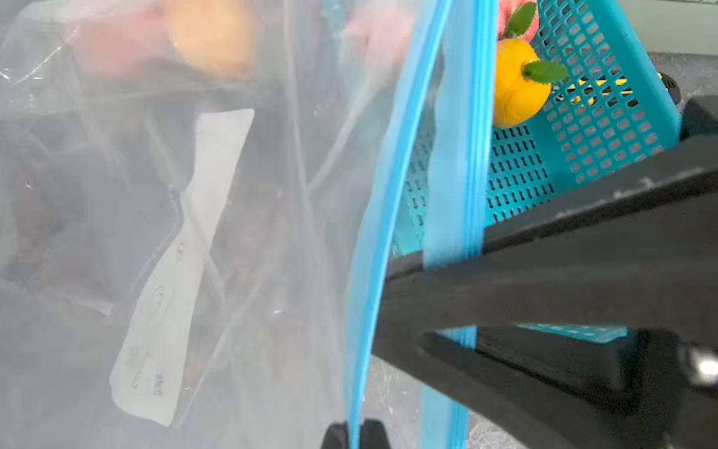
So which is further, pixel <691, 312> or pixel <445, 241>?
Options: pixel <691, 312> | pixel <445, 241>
pixel <445, 241>
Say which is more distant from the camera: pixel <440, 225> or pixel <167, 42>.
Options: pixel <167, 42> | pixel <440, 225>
pixel <167, 42>
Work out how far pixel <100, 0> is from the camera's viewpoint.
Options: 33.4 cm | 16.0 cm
33.4 cm
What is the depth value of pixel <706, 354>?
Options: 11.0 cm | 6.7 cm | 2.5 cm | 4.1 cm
6.7 cm
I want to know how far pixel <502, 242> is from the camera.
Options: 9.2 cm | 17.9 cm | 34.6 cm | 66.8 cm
9.2 cm
